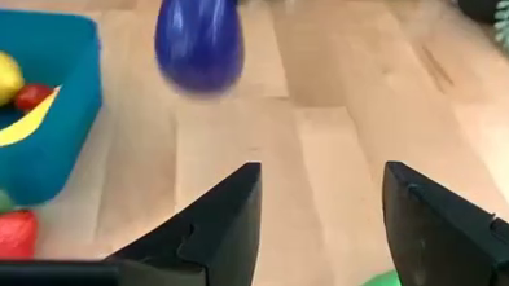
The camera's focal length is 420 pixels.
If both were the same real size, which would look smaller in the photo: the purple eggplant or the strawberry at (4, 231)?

The strawberry.

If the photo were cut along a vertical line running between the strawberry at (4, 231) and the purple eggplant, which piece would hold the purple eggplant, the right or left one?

Right.

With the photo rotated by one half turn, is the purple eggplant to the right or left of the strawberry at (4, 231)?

Left.

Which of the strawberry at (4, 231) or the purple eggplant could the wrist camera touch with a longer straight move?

The strawberry.

